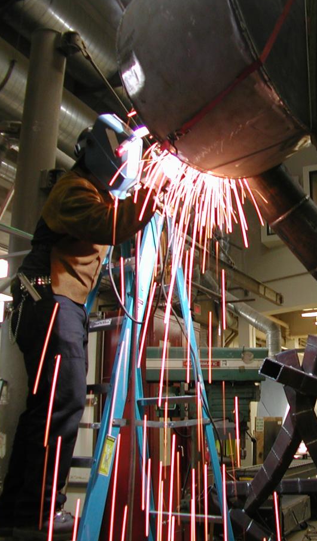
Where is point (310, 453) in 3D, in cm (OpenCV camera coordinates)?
(71, 85, 231)

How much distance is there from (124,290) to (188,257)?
4.56m

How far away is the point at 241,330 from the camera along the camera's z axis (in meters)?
10.3

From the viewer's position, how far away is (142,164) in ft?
6.78

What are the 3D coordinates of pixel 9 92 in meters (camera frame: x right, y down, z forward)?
(-1.30, -1.55, 4.34)

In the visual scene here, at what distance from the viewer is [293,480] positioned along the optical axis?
9.34 ft

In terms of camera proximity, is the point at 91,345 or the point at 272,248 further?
the point at 272,248

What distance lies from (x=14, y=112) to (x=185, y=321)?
3164 millimetres

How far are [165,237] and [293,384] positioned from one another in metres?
1.30

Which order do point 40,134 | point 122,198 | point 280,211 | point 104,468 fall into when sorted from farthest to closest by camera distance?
point 40,134
point 122,198
point 104,468
point 280,211

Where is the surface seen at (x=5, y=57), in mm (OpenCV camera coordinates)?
(-1285, -1789, 4181)

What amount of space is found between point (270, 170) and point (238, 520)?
218cm

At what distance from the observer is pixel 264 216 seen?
1.50 m

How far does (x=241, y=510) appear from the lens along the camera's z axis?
2776mm

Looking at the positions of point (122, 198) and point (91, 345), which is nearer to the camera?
point (122, 198)

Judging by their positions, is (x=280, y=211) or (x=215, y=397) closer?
(x=280, y=211)

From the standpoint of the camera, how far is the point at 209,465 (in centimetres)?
463

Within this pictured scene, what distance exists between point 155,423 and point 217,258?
5.45 metres

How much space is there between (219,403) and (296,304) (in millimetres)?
6791

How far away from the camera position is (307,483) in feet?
9.05

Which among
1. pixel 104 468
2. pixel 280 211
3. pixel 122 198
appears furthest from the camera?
pixel 122 198

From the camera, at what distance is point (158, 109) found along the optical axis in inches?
44.9

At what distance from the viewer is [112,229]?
5.54 feet
